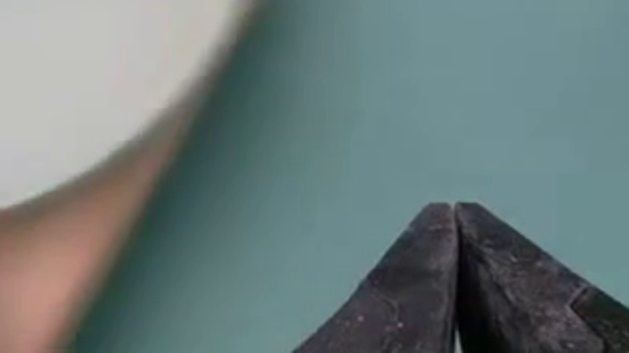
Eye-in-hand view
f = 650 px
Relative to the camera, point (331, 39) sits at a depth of 32 cm.
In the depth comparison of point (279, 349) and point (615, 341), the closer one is point (615, 341).
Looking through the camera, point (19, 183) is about 27 cm away.
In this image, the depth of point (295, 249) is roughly 28 cm.
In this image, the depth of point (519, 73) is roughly 30 cm.
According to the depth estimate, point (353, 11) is 33 cm from the camera.
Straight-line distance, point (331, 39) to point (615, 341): 28 cm.
